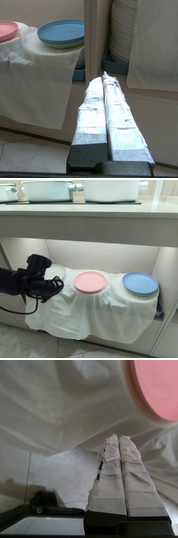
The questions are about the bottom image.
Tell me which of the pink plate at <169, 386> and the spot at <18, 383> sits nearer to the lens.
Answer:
spot at <18, 383>
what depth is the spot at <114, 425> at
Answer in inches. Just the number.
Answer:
11.2
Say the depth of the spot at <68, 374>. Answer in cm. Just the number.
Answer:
21.8
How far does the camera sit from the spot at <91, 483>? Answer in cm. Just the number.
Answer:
82.3
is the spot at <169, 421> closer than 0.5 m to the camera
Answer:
Yes
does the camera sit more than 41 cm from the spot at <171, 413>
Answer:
No
